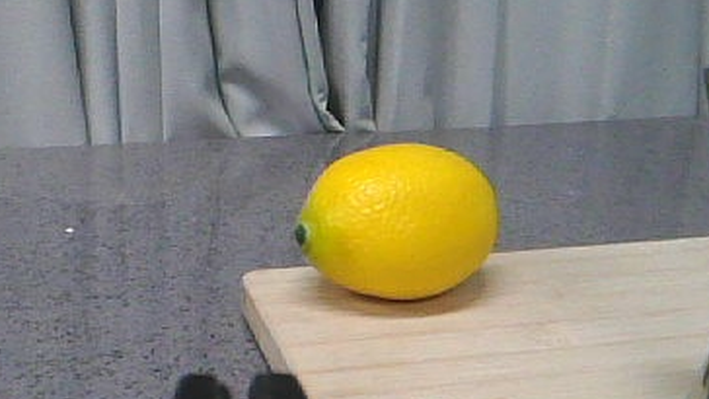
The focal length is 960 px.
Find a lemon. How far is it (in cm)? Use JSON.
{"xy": [398, 222], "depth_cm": 37.2}
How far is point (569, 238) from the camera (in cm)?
53.9
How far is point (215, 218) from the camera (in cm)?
57.3
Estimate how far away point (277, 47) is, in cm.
74.5
